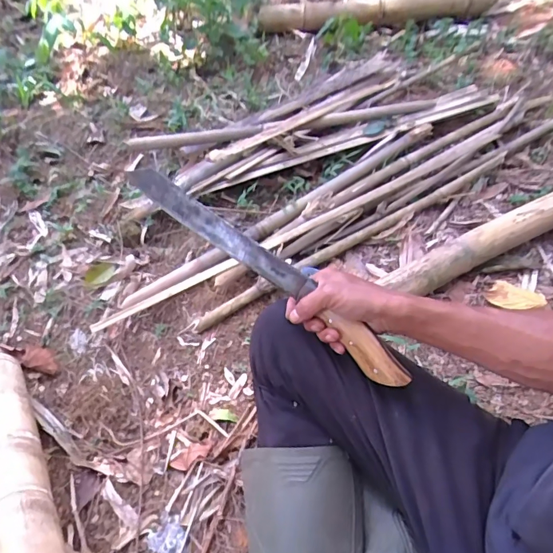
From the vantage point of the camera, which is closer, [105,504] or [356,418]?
[356,418]

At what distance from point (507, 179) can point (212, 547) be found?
0.94 m

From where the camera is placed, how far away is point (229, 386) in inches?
29.49

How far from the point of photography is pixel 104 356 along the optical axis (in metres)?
0.82

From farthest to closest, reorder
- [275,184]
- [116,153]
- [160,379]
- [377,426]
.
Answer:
1. [116,153]
2. [275,184]
3. [160,379]
4. [377,426]

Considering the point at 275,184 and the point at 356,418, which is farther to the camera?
the point at 275,184

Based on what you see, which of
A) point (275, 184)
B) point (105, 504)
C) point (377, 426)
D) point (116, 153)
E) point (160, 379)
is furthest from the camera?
point (116, 153)

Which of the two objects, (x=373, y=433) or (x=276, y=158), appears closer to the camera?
(x=373, y=433)

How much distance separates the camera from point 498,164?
989 mm

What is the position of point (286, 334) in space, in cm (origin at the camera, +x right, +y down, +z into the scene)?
(1.2, 6.7, 50.5)

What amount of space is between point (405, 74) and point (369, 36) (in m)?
0.43

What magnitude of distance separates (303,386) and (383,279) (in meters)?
0.32

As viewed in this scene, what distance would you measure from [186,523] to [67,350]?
0.41 metres

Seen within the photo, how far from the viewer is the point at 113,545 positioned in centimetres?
63.3

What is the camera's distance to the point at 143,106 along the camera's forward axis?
133.2 centimetres

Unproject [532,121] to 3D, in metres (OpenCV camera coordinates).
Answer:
(0.632, -0.383, 1.076)

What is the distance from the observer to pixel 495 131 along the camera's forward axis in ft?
3.35

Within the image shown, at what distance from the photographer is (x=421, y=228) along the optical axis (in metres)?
0.91

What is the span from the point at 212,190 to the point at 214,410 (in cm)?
54.6

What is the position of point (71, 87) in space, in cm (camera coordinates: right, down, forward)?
(-70.4, -64.9, 150.1)

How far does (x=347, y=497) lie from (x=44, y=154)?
1222 millimetres

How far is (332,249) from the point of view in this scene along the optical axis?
0.89 meters

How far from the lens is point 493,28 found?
4.809 ft
